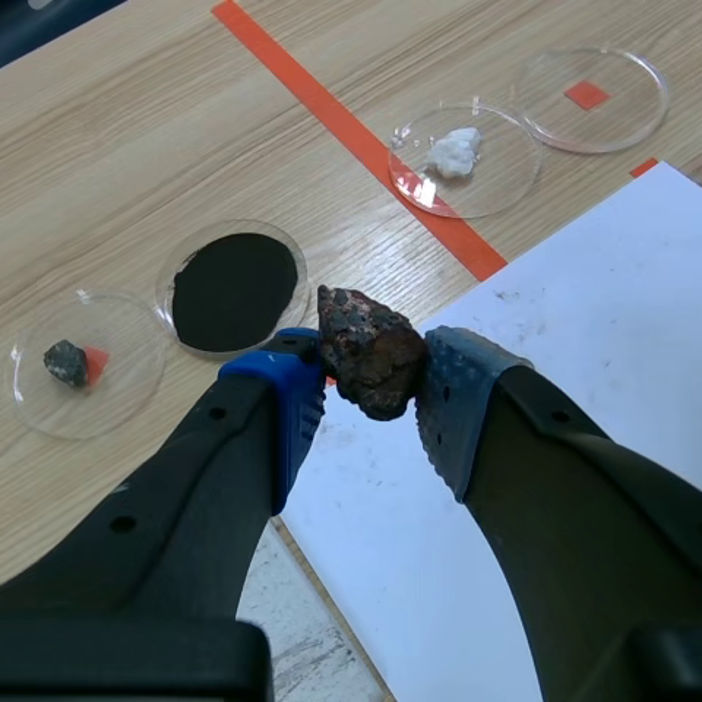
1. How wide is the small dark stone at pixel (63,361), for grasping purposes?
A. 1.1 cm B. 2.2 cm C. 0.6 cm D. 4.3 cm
B
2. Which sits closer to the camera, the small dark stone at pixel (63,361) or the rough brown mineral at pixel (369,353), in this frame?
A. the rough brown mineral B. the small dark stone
A
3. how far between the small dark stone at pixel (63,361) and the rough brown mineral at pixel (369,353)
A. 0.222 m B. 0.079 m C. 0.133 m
A
